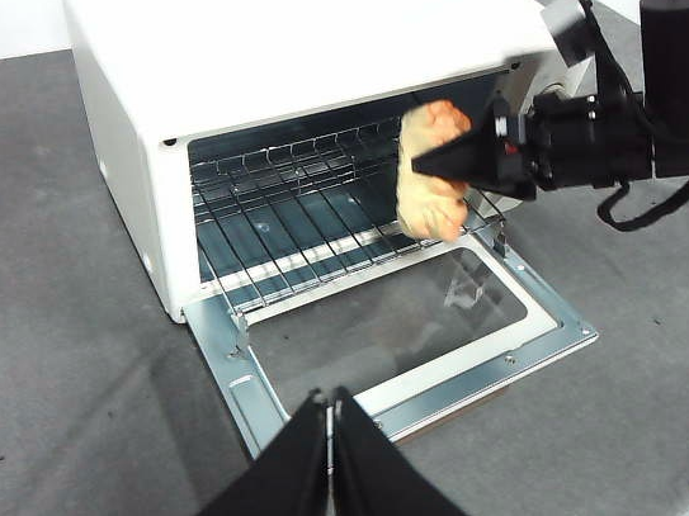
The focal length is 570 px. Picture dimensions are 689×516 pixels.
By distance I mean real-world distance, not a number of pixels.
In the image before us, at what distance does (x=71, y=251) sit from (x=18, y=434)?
0.171 m

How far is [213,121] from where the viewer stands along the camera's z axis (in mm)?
325

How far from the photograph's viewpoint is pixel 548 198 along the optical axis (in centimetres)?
64.4

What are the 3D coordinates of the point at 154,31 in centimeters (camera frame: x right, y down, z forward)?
(-12.4, -14.8, 37.6)

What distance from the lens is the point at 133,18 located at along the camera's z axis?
1.255ft

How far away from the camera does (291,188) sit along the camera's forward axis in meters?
0.566

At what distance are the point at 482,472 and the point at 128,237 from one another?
1.179 ft

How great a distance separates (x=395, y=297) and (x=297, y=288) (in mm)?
95

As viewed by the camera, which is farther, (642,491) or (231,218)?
(231,218)

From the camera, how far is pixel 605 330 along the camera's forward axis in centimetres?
52.6

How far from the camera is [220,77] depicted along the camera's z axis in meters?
0.349

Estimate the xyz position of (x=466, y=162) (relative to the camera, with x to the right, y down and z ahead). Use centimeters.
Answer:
(8.6, -6.7, 40.9)

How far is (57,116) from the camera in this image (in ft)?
2.050

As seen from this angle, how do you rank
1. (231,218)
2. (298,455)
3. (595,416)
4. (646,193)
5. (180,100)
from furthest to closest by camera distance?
(646,193), (231,218), (595,416), (180,100), (298,455)

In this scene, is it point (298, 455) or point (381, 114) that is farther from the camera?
point (381, 114)

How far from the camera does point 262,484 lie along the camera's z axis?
0.265 feet

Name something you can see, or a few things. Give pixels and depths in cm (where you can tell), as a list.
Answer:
- cream-white oven (207,50): 36.8 cm
- wire rack (296,208)
- orange-golden bread (429,185): 43.1 cm

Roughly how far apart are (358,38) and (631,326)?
35.5 cm
